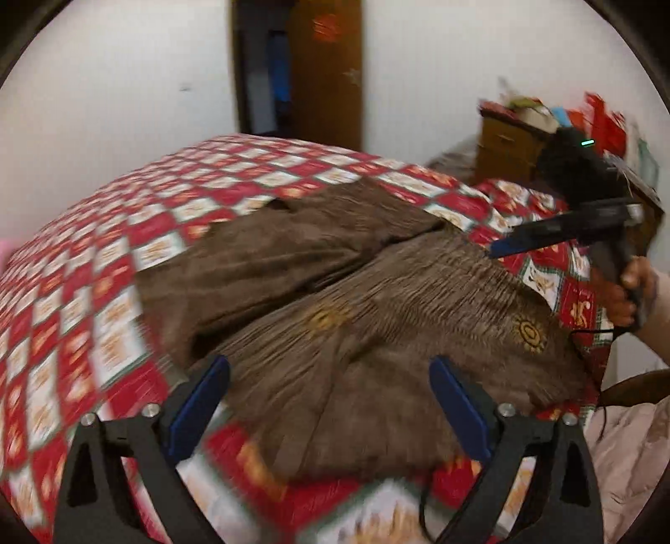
Q1. Okay, how far behind the surface at x=288, y=458 does the surface at x=364, y=93 sit (cm)?
A1. ~163.6 centimeters

Q2. The surface at x=512, y=422 or the surface at x=109, y=303, which one's closer?
A2. The surface at x=512, y=422

Q3. Which is closest to the camera between the surface at x=263, y=227 and the surface at x=387, y=120?
A3. The surface at x=263, y=227

Q4. What depth would a depth sensor at the camera report for the surface at x=229, y=109 (cm)?
A4. ~176.5 centimeters

Q5. How far apart, point to point, are the surface at x=288, y=458 and the surface at x=364, y=93 (cm)?
A5. ~245.6 centimeters

